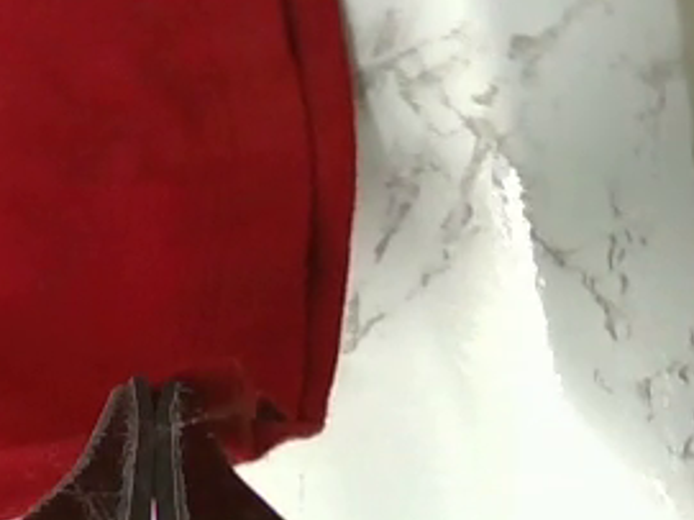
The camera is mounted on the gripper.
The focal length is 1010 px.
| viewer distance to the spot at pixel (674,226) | 224 millimeters |
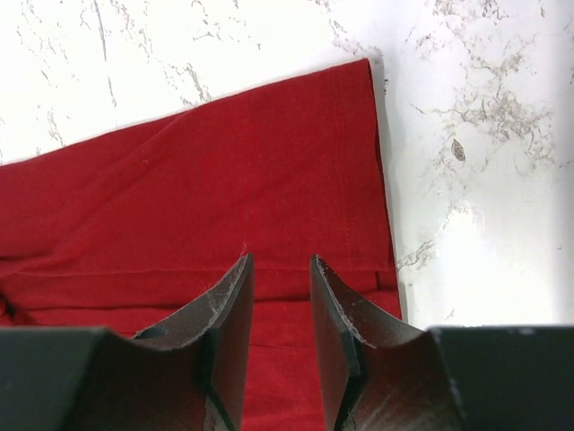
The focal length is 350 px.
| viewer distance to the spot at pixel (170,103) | 255 millimeters |
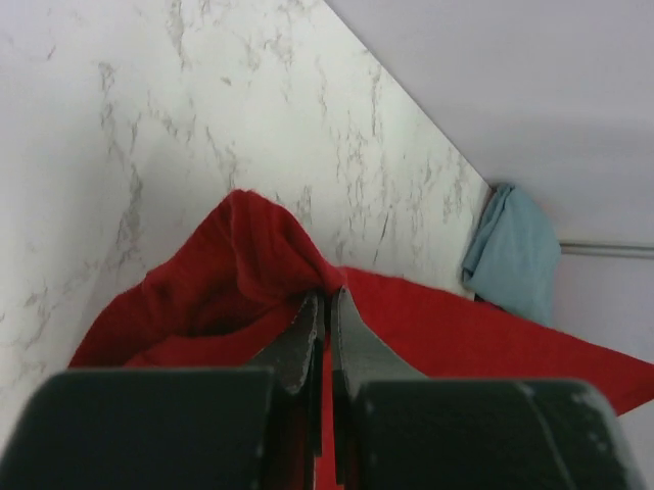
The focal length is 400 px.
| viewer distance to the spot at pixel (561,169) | 684 millimeters |
